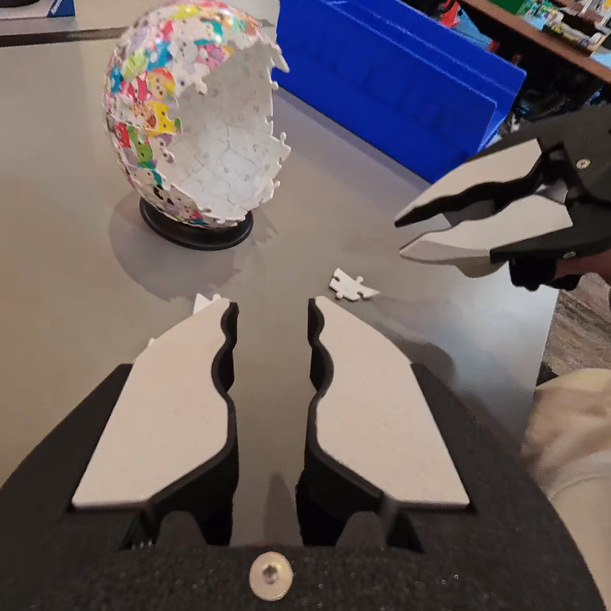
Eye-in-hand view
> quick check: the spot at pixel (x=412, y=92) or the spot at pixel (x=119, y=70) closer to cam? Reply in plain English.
The nearer to the camera, of the spot at pixel (x=412, y=92) and the spot at pixel (x=119, y=70), is the spot at pixel (x=119, y=70).
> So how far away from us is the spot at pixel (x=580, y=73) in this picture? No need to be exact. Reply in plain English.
From where the picture was taken, the spot at pixel (x=580, y=73) is about 59 inches away.
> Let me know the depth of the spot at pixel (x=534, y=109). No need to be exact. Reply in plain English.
In this image, the depth of the spot at pixel (x=534, y=109) is roughly 120 inches.
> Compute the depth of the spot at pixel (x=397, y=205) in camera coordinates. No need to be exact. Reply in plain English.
The spot at pixel (x=397, y=205) appears at a camera distance of 16 inches.
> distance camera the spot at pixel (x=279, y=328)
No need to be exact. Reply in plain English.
From the viewpoint of this photo, the spot at pixel (x=279, y=328) is 10 inches away.
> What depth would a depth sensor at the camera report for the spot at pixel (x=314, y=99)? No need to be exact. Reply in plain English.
The spot at pixel (x=314, y=99) lies at roughly 19 inches from the camera.
